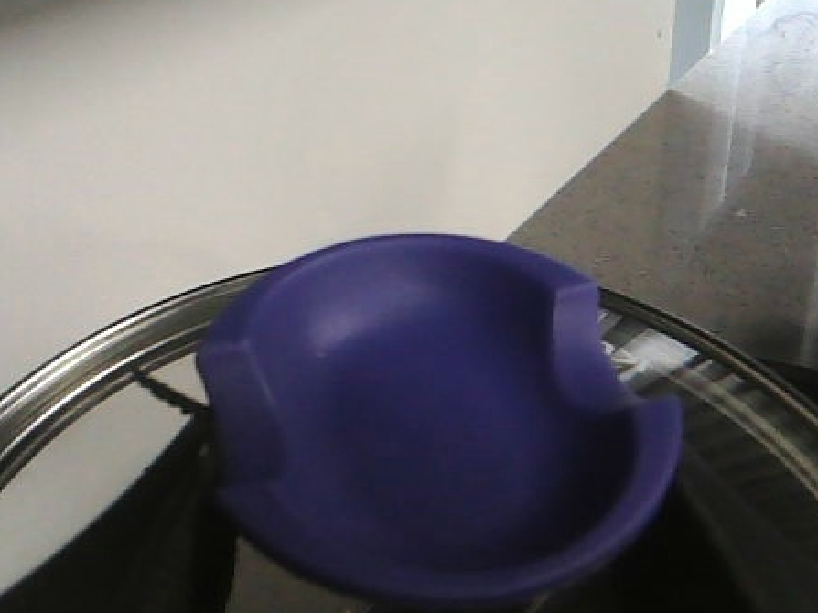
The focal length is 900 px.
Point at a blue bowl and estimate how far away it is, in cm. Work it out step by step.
Pixel: (436, 436)
Endpoints: (220, 442), (639, 400)
Apparent span = √((639 - 220)² + (442 - 400)²) = 421 px
Actual span ≈ 4.7 cm
Distance = focal length · actual span / apparent span = 900 · 4.7 / 421 = 10.0 cm
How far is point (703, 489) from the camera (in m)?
0.090
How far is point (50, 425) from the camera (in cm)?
16.4
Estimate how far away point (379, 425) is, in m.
0.109
